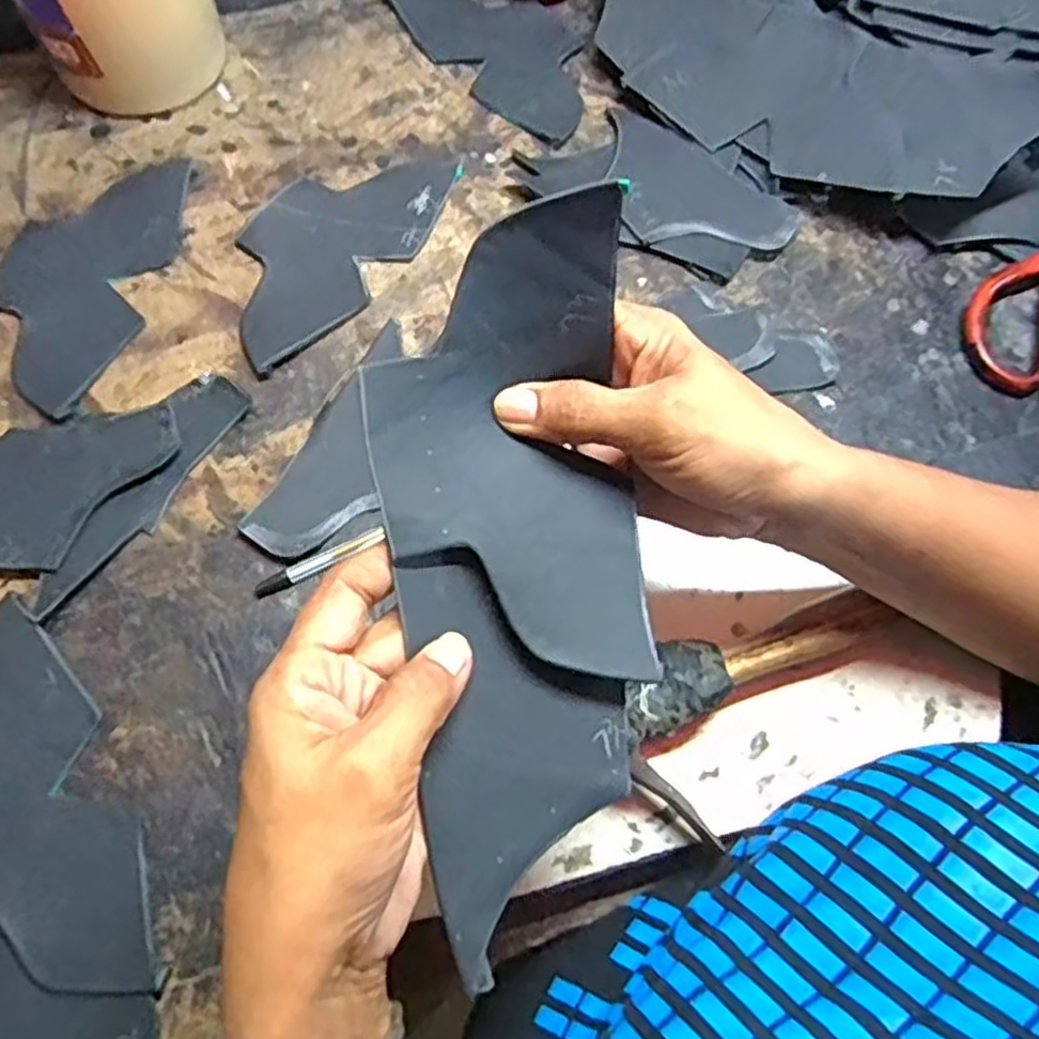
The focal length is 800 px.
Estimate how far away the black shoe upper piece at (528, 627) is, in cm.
27.3
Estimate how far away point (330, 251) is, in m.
0.481
